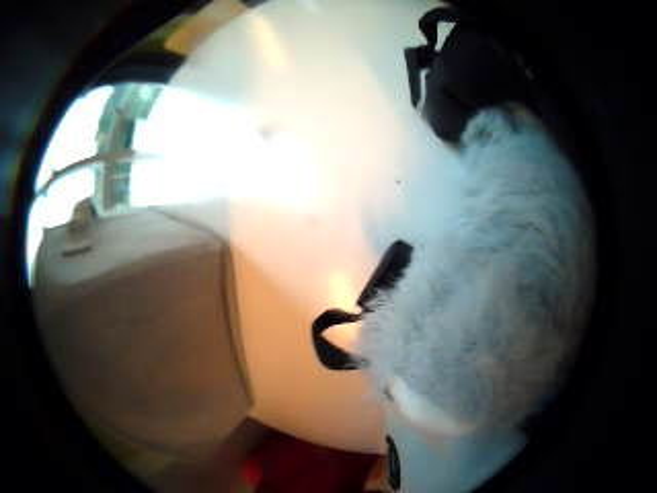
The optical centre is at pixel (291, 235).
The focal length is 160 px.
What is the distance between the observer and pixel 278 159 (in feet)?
0.306

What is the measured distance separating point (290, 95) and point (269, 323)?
0.165 meters

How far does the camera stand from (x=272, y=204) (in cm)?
9.9

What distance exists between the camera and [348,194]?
78 millimetres

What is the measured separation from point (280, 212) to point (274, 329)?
0.089m

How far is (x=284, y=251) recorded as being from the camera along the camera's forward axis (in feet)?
0.325

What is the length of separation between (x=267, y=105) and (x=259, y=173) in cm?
5.2

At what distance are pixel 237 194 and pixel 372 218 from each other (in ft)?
0.299

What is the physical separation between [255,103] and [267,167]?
0.187 feet

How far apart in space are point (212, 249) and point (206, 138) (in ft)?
0.342

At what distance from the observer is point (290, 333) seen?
0.106 m

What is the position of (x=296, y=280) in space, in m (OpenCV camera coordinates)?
(0.003, 0.028, 0.098)

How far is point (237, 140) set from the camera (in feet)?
0.349

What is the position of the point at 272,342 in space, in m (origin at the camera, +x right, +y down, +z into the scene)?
(-0.016, 0.088, 0.116)

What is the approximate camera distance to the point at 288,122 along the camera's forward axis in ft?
0.285

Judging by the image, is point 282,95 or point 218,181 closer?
point 282,95

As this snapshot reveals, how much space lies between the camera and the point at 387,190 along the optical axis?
2.71 inches

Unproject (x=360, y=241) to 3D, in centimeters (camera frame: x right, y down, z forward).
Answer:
(3.5, 0.3, 7.8)

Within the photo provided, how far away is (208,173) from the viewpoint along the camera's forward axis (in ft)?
0.409
